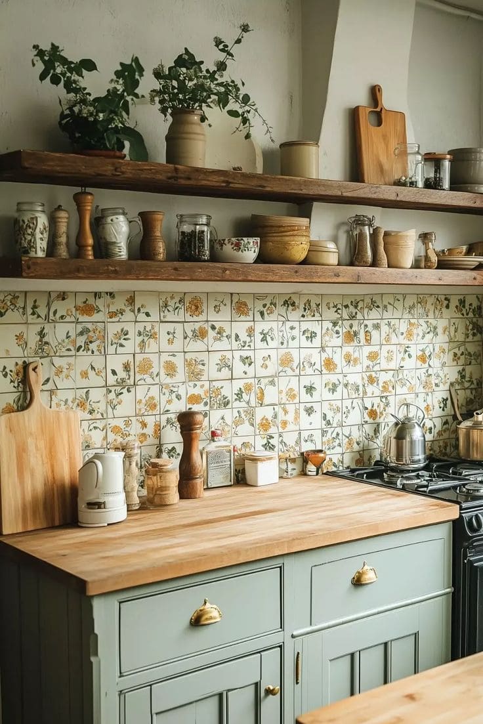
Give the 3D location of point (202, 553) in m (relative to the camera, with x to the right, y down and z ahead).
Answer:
(-0.10, 0.50, 2.16)

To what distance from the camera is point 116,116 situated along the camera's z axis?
96.0 inches

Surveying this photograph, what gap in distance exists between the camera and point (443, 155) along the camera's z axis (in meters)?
3.20

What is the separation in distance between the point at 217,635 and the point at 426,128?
91.6 inches

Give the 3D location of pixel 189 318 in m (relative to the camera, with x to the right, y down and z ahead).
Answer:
(-0.18, -0.16, 2.91)

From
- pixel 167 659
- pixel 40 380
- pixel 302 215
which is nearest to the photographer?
pixel 167 659

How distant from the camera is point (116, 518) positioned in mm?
2482

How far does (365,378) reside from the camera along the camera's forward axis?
3404 millimetres

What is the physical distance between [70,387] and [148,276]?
0.48 meters

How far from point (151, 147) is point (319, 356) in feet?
3.51

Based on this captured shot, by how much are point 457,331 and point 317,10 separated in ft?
4.96

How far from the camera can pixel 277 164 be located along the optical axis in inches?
120

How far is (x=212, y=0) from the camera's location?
9.41ft

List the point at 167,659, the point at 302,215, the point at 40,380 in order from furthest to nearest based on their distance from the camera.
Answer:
the point at 302,215
the point at 40,380
the point at 167,659

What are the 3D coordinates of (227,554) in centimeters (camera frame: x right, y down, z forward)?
(-4, 51, 218)

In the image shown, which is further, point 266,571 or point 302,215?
point 302,215

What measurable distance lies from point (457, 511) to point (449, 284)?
0.93 m

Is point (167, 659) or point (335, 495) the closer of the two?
point (167, 659)

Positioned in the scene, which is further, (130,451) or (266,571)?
(130,451)

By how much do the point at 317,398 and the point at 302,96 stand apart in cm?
117

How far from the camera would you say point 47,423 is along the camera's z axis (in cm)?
255

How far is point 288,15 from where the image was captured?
307 centimetres

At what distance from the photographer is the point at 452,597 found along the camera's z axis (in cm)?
273
